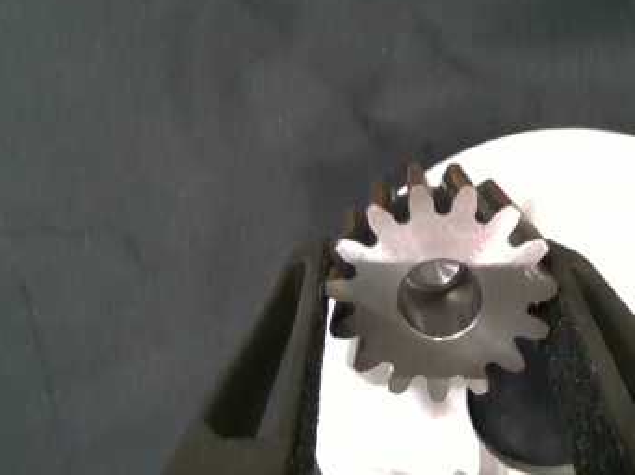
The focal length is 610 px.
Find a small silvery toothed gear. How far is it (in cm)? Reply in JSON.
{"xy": [450, 314], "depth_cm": 12.0}
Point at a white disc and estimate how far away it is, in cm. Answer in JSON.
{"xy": [619, 197], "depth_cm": 15.7}
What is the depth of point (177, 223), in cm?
16.4
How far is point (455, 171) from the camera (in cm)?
11.8
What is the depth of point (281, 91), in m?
0.159
